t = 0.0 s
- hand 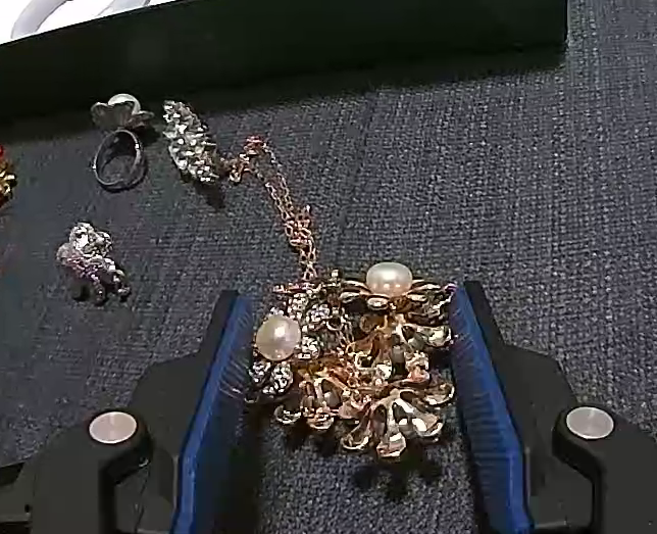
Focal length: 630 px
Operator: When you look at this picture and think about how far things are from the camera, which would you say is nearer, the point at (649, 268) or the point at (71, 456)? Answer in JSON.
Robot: {"result": "point at (71, 456)"}
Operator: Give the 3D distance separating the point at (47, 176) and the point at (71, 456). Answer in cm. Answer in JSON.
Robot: {"result_cm": 14.3}
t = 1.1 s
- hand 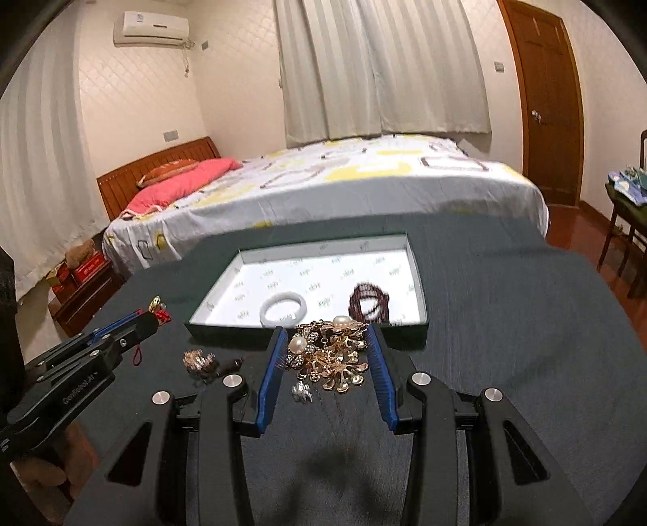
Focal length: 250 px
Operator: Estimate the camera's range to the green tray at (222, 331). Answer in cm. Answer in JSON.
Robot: {"result_cm": 29.8}
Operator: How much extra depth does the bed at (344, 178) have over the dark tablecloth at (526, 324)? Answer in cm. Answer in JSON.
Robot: {"result_cm": 41.8}
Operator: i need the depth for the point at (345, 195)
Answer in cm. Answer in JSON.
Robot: {"result_cm": 63.3}
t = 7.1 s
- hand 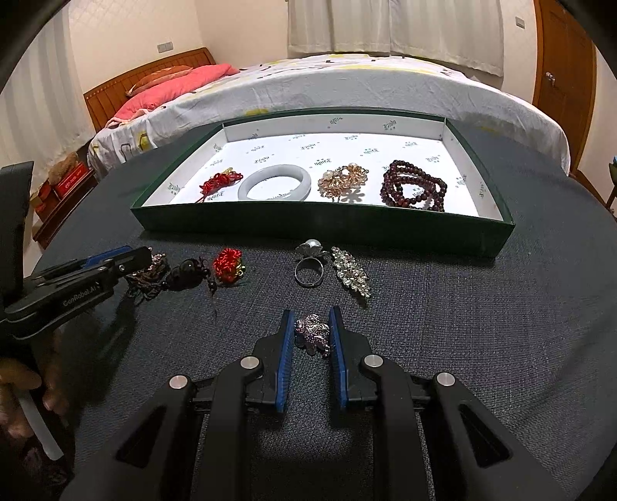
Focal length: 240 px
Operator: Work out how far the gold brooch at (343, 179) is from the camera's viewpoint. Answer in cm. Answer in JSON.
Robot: {"result_cm": 19.9}
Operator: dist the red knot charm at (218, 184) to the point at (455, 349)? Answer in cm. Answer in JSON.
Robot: {"result_cm": 25.1}
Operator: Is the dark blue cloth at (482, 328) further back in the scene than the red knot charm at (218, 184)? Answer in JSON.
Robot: {"result": false}
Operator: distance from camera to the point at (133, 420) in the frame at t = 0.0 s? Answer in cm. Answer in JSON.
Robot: {"result_cm": 8.0}
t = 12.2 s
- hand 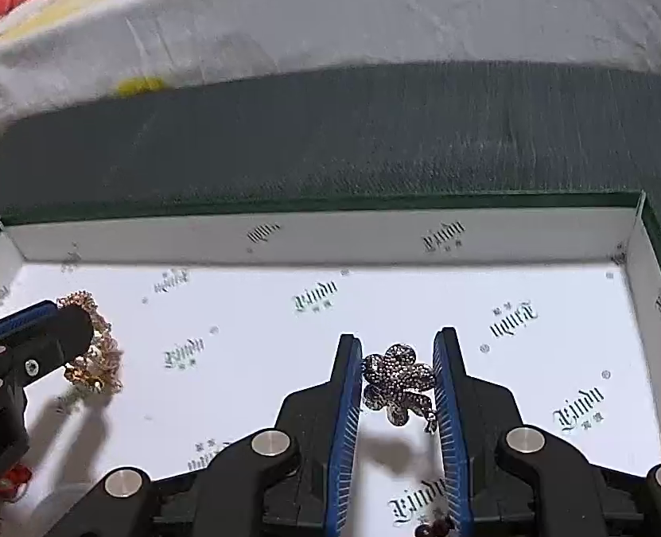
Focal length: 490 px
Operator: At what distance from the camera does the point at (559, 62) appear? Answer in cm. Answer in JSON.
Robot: {"result_cm": 32.0}
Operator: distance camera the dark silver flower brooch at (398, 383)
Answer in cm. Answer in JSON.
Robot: {"result_cm": 12.1}
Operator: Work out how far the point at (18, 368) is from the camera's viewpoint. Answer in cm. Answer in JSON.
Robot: {"result_cm": 12.6}
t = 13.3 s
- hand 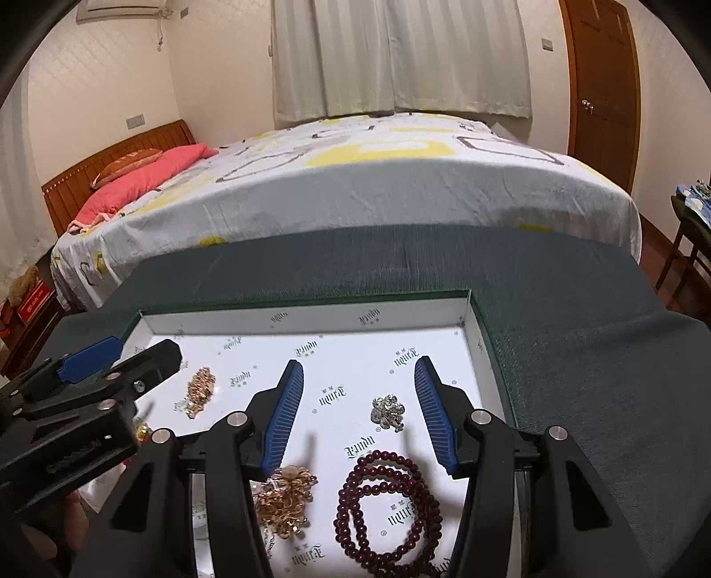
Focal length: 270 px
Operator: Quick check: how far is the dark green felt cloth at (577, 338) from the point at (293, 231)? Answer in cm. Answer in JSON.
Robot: {"result_cm": 41.1}
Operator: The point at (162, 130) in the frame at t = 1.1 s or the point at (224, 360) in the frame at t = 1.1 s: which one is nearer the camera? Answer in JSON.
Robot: {"result": "point at (224, 360) in the frame at t = 1.1 s"}
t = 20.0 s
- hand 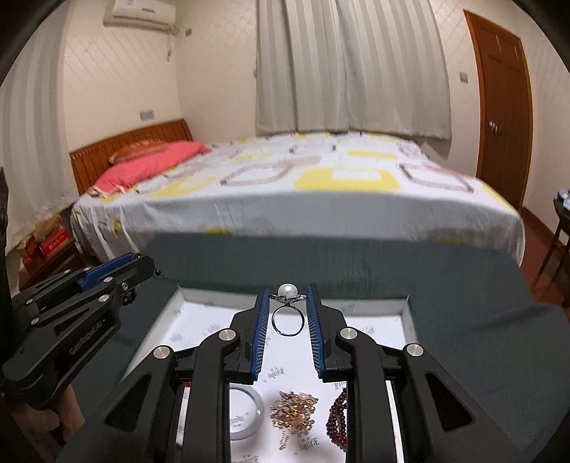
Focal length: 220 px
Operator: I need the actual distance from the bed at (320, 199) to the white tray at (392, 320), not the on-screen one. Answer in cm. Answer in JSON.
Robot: {"result_cm": 29.5}
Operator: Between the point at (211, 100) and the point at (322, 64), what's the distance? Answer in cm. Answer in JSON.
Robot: {"result_cm": 108.8}
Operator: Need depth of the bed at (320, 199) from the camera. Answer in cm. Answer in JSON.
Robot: {"result_cm": 46.0}
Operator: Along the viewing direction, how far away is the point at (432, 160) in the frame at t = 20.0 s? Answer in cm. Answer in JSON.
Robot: {"result_cm": 149.0}
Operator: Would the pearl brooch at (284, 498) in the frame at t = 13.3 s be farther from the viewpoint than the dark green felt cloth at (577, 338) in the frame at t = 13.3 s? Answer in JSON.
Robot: {"result": false}
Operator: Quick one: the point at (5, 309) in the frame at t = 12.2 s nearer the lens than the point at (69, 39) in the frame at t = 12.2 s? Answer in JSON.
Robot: {"result": true}
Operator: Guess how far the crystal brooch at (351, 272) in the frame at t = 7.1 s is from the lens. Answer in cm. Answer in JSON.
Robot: {"result_cm": 13.6}
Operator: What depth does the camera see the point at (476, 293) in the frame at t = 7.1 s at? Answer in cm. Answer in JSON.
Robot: {"result_cm": 12.3}
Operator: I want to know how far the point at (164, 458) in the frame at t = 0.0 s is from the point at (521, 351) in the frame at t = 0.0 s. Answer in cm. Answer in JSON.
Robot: {"result_cm": 5.6}
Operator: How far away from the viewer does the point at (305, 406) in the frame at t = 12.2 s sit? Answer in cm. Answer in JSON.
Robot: {"result_cm": 9.3}
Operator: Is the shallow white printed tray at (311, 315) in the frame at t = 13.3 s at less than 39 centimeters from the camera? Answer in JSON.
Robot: {"result": true}
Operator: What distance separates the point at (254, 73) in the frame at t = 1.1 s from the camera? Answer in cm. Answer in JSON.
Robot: {"result_cm": 158.3}
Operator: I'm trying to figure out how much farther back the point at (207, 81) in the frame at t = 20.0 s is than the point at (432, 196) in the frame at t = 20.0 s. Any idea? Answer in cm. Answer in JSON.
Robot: {"result_cm": 120.0}
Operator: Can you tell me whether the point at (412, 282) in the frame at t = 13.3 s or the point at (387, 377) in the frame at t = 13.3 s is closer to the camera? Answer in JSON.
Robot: {"result": "point at (387, 377) in the frame at t = 13.3 s"}
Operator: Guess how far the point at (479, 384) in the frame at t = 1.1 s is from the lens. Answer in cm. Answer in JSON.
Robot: {"result_cm": 19.4}
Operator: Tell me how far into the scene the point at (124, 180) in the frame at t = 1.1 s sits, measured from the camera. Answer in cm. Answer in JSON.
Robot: {"result_cm": 118.5}
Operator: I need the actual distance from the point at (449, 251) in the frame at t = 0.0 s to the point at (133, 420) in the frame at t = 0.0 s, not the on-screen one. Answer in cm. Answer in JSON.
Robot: {"result_cm": 8.3}
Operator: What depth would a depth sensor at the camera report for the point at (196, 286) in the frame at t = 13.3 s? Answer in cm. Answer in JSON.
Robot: {"result_cm": 33.5}
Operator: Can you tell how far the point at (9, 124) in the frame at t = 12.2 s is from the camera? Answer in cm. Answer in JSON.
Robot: {"result_cm": 55.3}
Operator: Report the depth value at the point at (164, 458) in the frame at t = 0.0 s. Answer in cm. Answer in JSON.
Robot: {"result_cm": 7.7}
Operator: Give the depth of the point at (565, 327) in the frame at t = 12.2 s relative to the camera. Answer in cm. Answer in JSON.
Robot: {"result_cm": 15.8}
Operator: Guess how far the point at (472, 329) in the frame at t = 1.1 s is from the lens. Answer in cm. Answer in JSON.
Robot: {"result_cm": 25.2}
